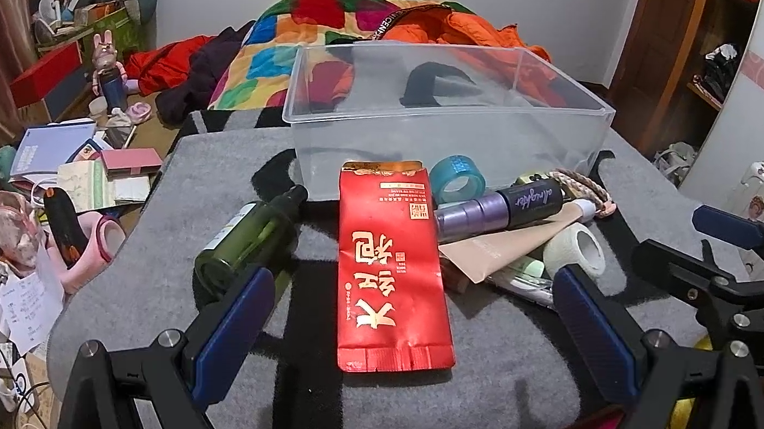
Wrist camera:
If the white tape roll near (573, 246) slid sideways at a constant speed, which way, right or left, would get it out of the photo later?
left
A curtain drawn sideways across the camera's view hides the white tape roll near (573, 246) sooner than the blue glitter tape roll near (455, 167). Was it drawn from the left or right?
right
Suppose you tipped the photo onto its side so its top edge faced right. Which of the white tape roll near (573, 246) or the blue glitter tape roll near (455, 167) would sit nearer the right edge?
the blue glitter tape roll
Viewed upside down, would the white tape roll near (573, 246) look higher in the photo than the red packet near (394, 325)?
no
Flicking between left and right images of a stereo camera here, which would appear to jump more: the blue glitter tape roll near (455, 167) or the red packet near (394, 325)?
the red packet
